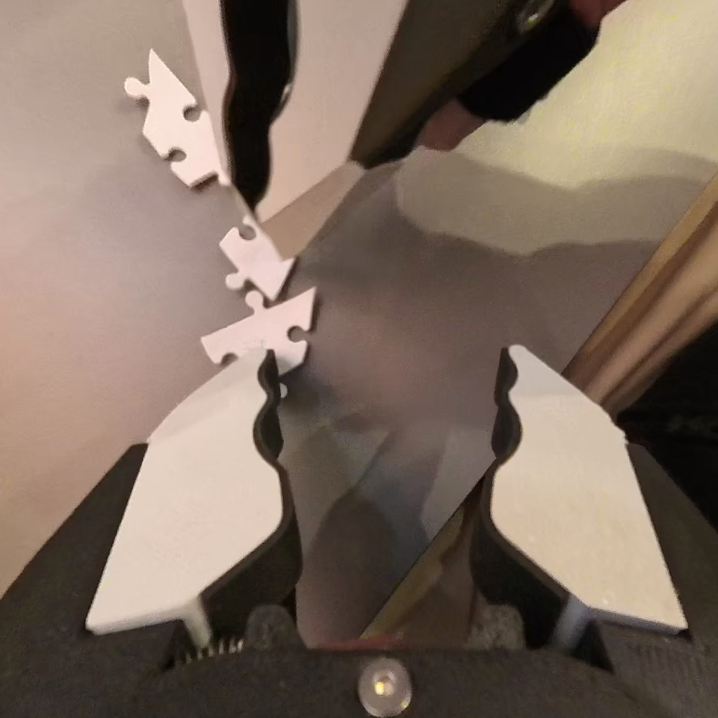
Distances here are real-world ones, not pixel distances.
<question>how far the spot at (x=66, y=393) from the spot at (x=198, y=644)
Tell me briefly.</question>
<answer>Best guess: 0.108 meters.</answer>
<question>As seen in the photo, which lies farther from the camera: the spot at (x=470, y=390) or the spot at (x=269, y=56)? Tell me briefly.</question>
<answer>Farther: the spot at (x=470, y=390)</answer>
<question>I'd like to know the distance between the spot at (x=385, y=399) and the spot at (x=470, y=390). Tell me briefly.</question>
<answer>~0.032 meters</answer>
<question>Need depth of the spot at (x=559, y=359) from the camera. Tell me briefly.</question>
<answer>Maybe 0.166 meters.</answer>
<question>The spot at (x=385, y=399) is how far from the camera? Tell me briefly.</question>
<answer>Estimated at 0.155 meters.</answer>
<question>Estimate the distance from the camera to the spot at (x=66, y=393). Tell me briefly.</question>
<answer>Estimated at 0.142 meters.</answer>
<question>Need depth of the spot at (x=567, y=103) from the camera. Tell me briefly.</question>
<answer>Somewhere near 0.178 meters.</answer>
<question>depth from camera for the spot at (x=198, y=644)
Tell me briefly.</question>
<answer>Close to 0.062 meters.</answer>
